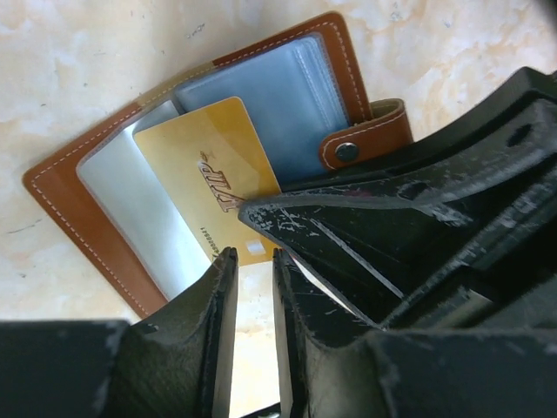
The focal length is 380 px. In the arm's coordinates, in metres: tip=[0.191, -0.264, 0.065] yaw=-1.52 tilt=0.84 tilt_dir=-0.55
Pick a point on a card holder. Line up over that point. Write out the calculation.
Card holder: at (83, 186)
Spot straight below the gripper: (202, 230)
Gap right in the image ≈ -0.053 m
Gap up in the image ≈ 0.026 m
Image right, in the arm's axes = (cos(yaw), sin(yaw)) = (cos(-1.52), sin(-1.52)) = (0.051, -0.999)
Image up, in the arm's axes = (-sin(yaw), cos(yaw)) = (0.999, 0.051)
Move = gap right × image right + gap up × image up = -0.053 × (0.051, -0.999) + 0.026 × (0.999, 0.051) = (0.023, 0.054) m
New position = tip + move = (0.191, -0.264) + (0.023, 0.054) = (0.214, -0.210) m
Length of the move = √(0.023² + 0.054²) = 0.059 m
Lined up before the move (within 0.02 m)? 0.059 ≥ 0.02, so no
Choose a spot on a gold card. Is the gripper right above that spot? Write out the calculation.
Gold card: at (203, 150)
Spot straight below the gripper: (202, 230)
Gap right in the image ≈ -0.008 m
Gap up in the image ≈ 0.040 m
Image right, in the arm's axes = (cos(yaw), sin(yaw)) = (cos(-1.52), sin(-1.52)) = (0.051, -0.999)
Image up, in the arm's axes = (-sin(yaw), cos(yaw)) = (0.999, 0.051)
Move = gap right × image right + gap up × image up = -0.008 × (0.051, -0.999) + 0.040 × (0.999, 0.051) = (0.040, 0.010) m
New position = tip + move = (0.191, -0.264) + (0.040, 0.010) = (0.231, -0.254) m
Length of the move = √(0.040² + 0.010²) = 0.041 m
Lined up (within 0.02 m)? 0.041 ≥ 0.02, so no
